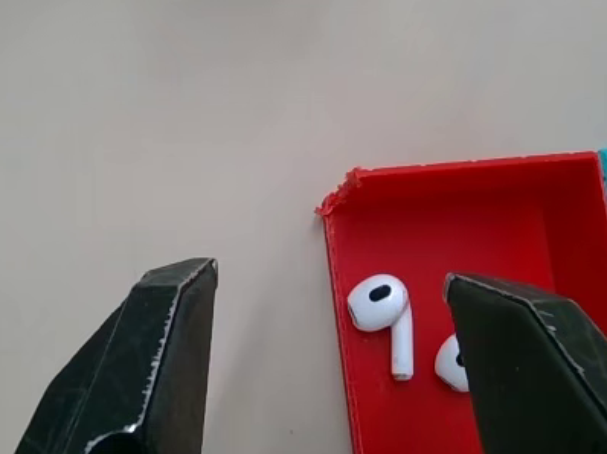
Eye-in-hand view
I'd like the distance from the camera to the shallow red tray located at (450, 206). A rough figure will do.

Depth: 7 in.

hey which is further back, the surface at (517, 378) or the surface at (284, 279)

The more distant is the surface at (284, 279).

Under 9.7 in from the camera, the surface at (586, 174)? True or false?

True

How far from the surface at (586, 174) is the surface at (578, 332)? A rough figure will do.

Around 4 in, point to point.

Guess how far the surface at (578, 332) is from the lens. A rough figure will do.

3 in from the camera.

i need the depth for the surface at (179, 201)
A rough figure will do.

It's about 7 in away.

